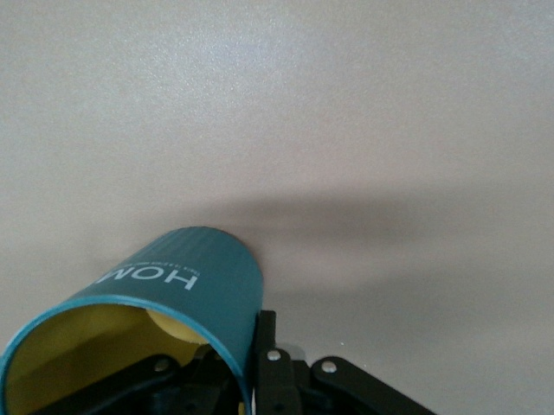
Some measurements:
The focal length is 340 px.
Could you figure out which of the dark teal cup located at <187, 281> and point <524, 265> is farther away?
Answer: point <524, 265>
Camera distance of point <521, 175>, in centimeters? Leave out the unit.
Answer: 18.3
Calculate the distance from point <111, 216> to the dark teal cup located at <187, 281>. In centimeters, please. Leave out the unit.
Answer: 10.2
When you look at this photo, can you tell me which of the two, point <346, 307> or point <350, 387>, is positioned farther away from the camera that took it?
Answer: point <346, 307>
From this vantage point, how far off is point <371, 296>, in centimeters? Leave out the unit.
Answer: 20.0
What's the 3D distance point <521, 175> to point <346, 307>, in centimeters? Leave out the unit.
Answer: 12.3
